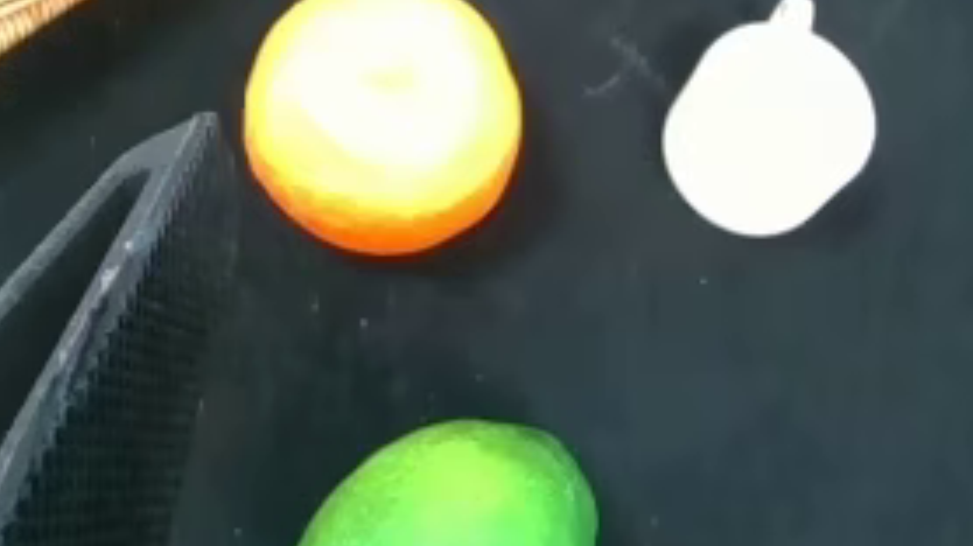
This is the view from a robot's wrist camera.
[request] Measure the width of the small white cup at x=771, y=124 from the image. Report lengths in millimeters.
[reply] 62 millimeters
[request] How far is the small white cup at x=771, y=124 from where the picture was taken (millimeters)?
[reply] 321 millimeters
